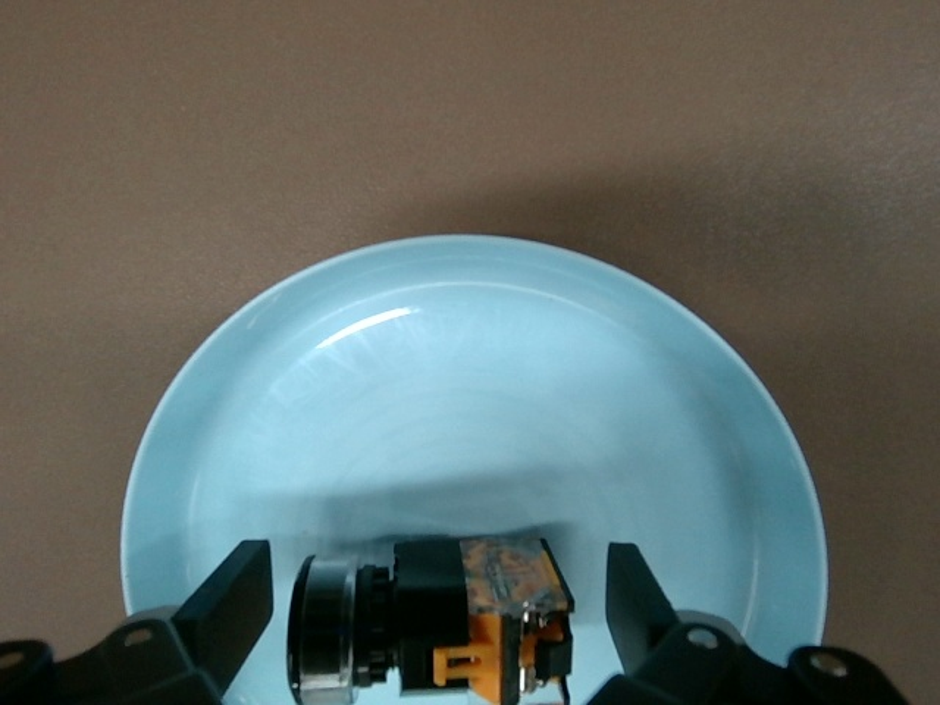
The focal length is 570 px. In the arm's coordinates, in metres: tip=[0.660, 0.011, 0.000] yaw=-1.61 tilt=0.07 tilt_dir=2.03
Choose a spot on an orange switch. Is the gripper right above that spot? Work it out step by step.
Orange switch: pixel (441, 617)
Going straight down, the gripper lands at: (438, 574)
Error right in the image ≈ 0.005 m
Error up in the image ≈ 0.004 m
Image right, in the arm's axes = (cos(yaw), sin(yaw)) = (cos(-1.61), sin(-1.61)) = (-0.039, -0.999)
Image up, in the arm's axes = (-sin(yaw), cos(yaw)) = (0.999, -0.039)
Move = error right × image right + error up × image up = 0.005 × (-0.039, -0.999) + 0.004 × (0.999, -0.039) = (0.004, -0.005) m
Target = tip + move = (0.660, 0.011) + (0.004, -0.005) = (0.664, 0.006) m
Length of the move = √(0.004² + (-0.005)²) = 0.006 m
Lined up (within 0.02 m)? 0.006 < 0.02, so yes
